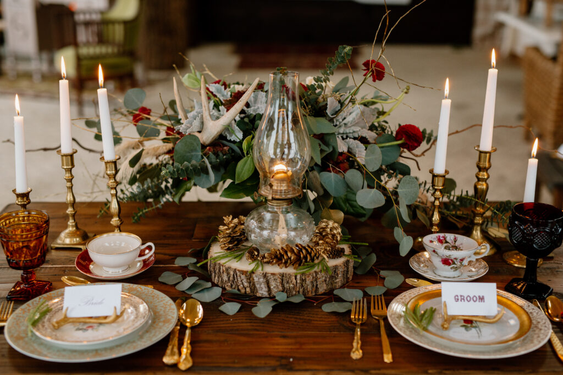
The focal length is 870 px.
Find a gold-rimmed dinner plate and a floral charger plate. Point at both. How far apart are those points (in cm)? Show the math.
Gold-rimmed dinner plate: at (467, 342), depth ~ 135.7 cm
Floral charger plate: at (93, 354), depth ~ 133.6 cm
Gap across the image ~ 57.6 cm
Depth gap = 135.7 - 133.6 = 2.1 cm
Straight-line distance = sqrt(gap across the image**2 + depth gap**2) = sqrt(57.6**2 + 2.1**2) = 57.6 cm
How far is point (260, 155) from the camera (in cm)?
155.1
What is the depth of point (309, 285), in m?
1.527
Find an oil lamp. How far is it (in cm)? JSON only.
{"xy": [281, 168], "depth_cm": 155.1}
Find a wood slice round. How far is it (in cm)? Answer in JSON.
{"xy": [278, 276], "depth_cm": 151.4}
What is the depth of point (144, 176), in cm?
178.4
